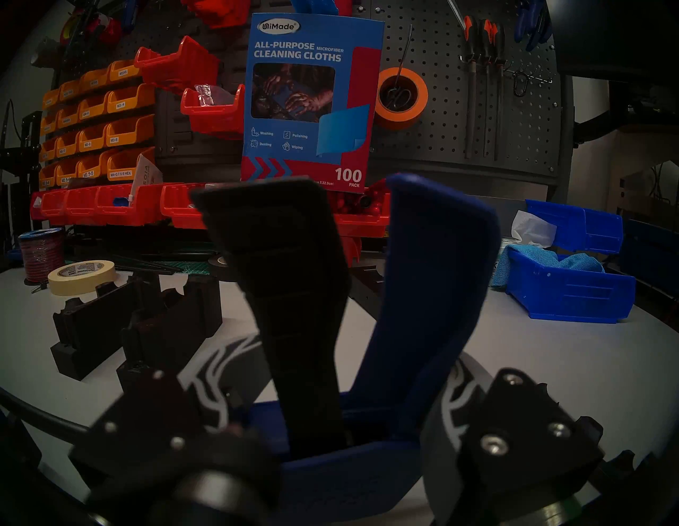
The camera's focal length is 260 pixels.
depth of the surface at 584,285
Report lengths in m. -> Around 0.296 metres.
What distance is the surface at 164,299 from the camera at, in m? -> Around 0.222 metres.
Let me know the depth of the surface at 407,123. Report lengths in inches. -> Around 18.5 inches.
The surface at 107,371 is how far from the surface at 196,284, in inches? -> Around 4.5 inches.
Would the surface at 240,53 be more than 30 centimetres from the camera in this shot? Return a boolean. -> True
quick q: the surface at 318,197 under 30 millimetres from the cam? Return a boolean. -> False
